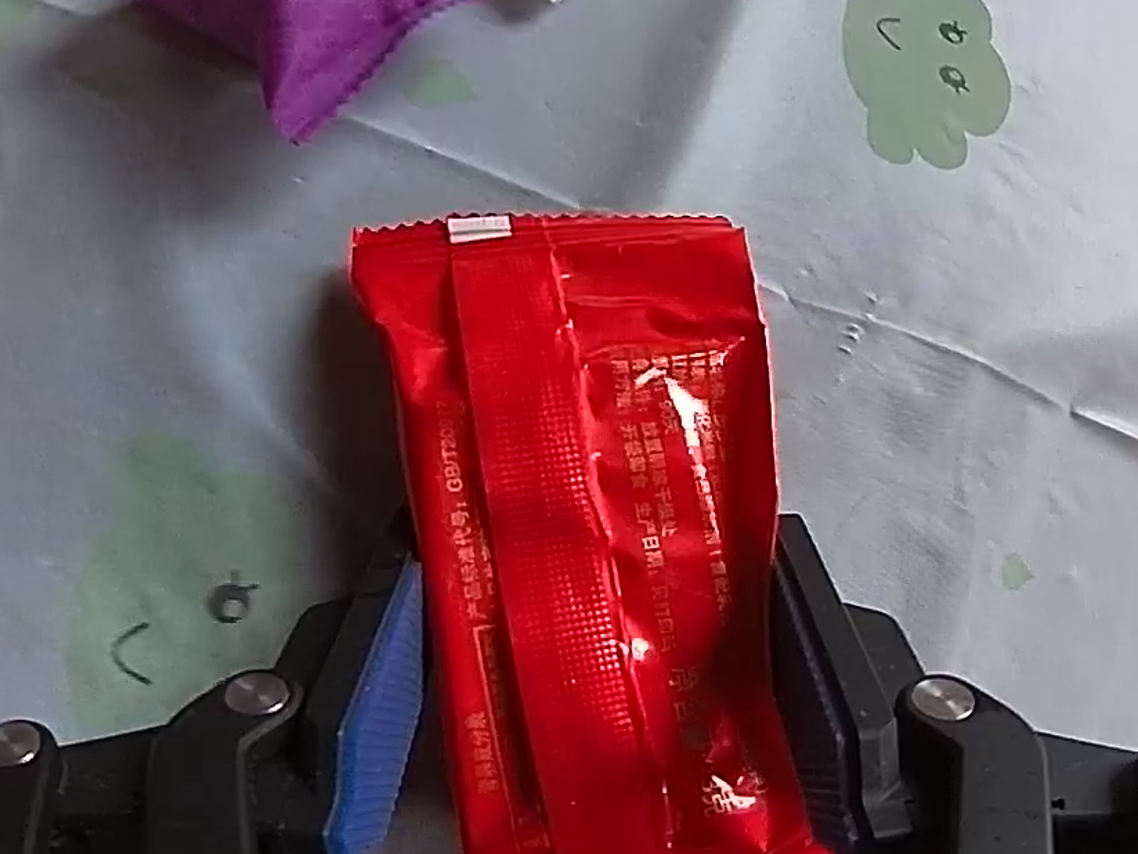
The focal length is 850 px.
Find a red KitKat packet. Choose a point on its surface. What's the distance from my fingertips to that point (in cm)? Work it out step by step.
Where the fingertips would meet: pixel (602, 543), depth ≈ 12.9 cm
Red KitKat packet: pixel (582, 370), depth ≈ 11.3 cm
Ahead = object depth − fingertip depth = 11.3 − 12.9 = -1.6 cm
Right of the fingertips ≈ -0.3 cm
Down from the fingertips ≈ -2.8 cm
Straight-line distance = √(ahead² + right² + down²) = √((-1.6)² + (-0.3)² + (-2.8)²) = 3.2 cm
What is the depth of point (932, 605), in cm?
13.3
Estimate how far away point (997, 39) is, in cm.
18.5
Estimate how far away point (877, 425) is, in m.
0.144
